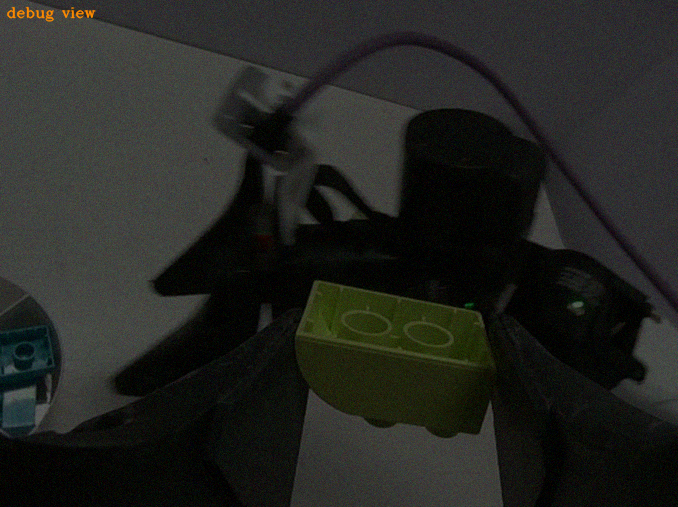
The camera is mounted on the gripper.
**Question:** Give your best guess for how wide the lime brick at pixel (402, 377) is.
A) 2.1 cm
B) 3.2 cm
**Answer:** B)

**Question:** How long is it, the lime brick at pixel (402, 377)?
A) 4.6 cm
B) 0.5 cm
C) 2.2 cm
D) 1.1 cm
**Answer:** A)

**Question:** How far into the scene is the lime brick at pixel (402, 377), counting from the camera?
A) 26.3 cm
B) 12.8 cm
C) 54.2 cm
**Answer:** B)

